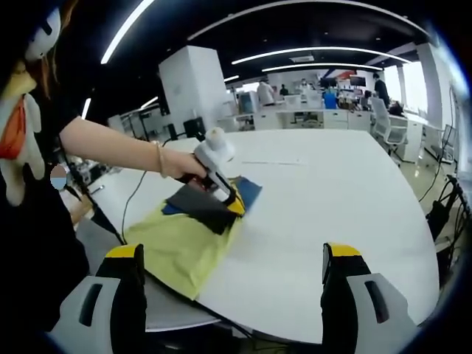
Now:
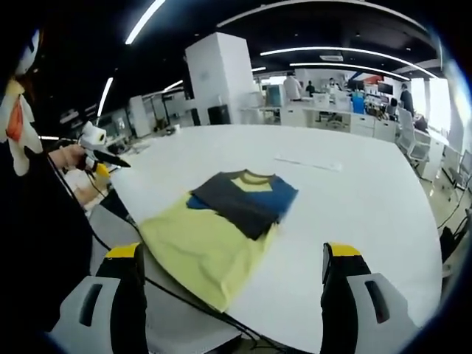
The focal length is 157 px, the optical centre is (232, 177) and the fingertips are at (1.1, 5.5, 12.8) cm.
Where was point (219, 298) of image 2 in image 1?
[190, 287]
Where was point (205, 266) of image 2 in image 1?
[178, 262]
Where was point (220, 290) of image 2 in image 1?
[190, 281]
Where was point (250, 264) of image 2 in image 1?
[216, 256]
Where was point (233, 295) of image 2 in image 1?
[201, 283]
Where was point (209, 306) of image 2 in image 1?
[181, 295]
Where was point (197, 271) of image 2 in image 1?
[171, 267]
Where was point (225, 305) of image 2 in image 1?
[195, 293]
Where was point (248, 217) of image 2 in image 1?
[216, 216]
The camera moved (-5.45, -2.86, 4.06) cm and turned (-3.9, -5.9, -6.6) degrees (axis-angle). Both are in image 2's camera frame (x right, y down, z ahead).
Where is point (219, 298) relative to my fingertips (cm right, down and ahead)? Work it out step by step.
In image 1: (190, 287)
Lens distortion: too large to triangulate
Estimated depth ≈ 21.4 cm
Right of the camera ≈ -2.4 cm
Down from the camera ≈ 21.3 cm
Offset = (right, down, depth) - fingertips = (-2.4, 21.3, 21.4) - (1.1, 5.5, 12.8) = (-3.5, 15.8, 8.6) cm
Between the fingers? no
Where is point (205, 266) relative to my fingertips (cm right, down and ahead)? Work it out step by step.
In image 1: (178, 262)
Lens distortion: large, but it mostly cancels out here
Corrected for the turn = (178, 262) rotated by (3.9, 5.9, 6.6) degrees = (189, 241)
Shift in y = 241 - 266 = -25 px
Pixels from centre = 241 - 177 = 64 px
Depth = (focal length × move down - pixels from centre × move ahead) / shift = (157 × (-2.86) - 64 × 4.06) / (-25) = (-449.02 - 259.84) / (-25) = -708.86 / (-25) = 28.4 cm
Right of the camera ≈ -5.7 cm
Down from the camera ≈ 18.6 cm
Offset = (right, down, depth) - fingertips = (-5.7, 18.6, 28.4) - (1.1, 5.5, 12.8) = (-6.8, 13.1, 15.6) cm
Between the fingers? no
